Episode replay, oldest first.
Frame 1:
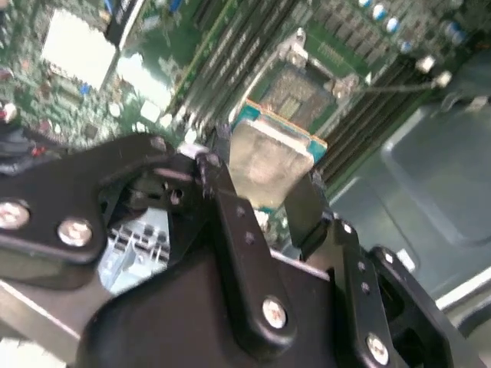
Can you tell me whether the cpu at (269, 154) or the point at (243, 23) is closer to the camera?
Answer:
the cpu at (269, 154)
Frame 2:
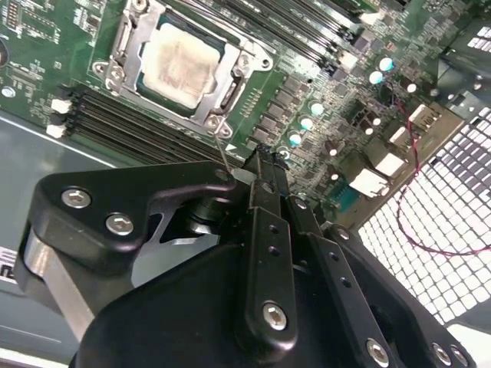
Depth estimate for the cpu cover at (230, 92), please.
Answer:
7.9 inches
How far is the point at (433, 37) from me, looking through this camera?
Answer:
7.3 inches
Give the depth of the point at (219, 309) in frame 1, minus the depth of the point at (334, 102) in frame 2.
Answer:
-5.7 inches
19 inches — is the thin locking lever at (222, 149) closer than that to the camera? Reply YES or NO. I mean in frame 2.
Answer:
YES
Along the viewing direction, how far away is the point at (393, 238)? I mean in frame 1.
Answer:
8.5 inches
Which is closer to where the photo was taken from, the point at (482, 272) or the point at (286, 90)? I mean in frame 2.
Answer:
the point at (482, 272)
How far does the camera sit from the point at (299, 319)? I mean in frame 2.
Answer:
2.9 inches
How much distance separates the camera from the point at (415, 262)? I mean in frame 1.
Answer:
7.6 inches
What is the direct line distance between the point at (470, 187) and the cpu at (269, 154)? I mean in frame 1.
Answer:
5.4 inches
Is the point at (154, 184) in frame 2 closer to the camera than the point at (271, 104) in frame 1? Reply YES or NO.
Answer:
YES
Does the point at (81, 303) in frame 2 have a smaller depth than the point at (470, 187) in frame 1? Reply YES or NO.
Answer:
YES
